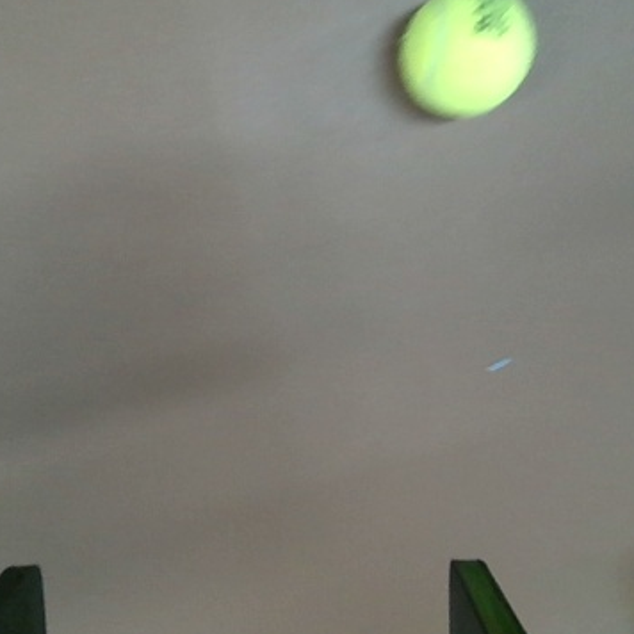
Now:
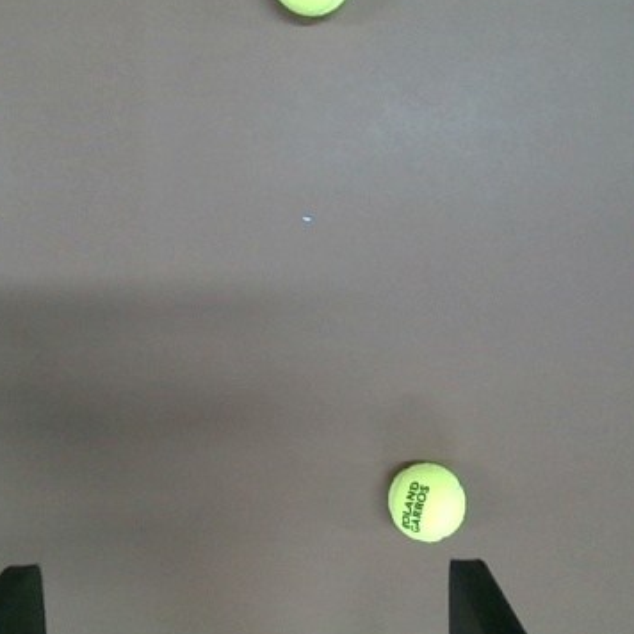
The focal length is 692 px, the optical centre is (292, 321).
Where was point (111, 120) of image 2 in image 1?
[220, 309]
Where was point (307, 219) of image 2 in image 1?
[503, 365]
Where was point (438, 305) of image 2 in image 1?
out of view
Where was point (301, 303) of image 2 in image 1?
[514, 465]
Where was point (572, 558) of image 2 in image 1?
out of view
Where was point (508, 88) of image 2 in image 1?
out of view
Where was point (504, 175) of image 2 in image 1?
out of view
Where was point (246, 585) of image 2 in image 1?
out of view
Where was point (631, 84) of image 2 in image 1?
out of view
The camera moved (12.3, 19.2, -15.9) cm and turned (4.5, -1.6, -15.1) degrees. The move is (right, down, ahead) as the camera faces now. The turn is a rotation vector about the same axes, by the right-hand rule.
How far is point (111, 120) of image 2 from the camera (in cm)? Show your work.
Match in image 1: (220, 309)
Lens distortion: small
Corrected for the turn = (220, 309) rotated by (-4.5, 1.6, 15.1) degrees = (238, 347)
Disparity in y = 347 - 120 = 227 px
Pixels from centre = 347 - 321 = 26 px
Depth = (focal length × move down - pixels from centre × move ahead) / disparity = (692 × 19.2 - 26 × (-15.9)) / 227 = (13286.4 - (-413.4)) / 227 = 13699.8 / 227 = 60.4 cm
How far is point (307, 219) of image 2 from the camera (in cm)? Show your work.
Match in image 1: (503, 365)
Lens distortion: small
Corrected for the turn = (503, 365) rotated by (-4.5, 1.6, 15.1) degrees = (500, 477)
Disparity in y = 477 - 219 = 258 px
Pixels from centre = 477 - 321 = 156 px
Depth = (focal length × move down - pixels from centre × move ahead) / disparity = (692 × 19.2 - 156 × (-15.9)) / 258 = (13286.4 - (-2480.4)) / 258 = 15766.8 / 258 = 61.1 cm
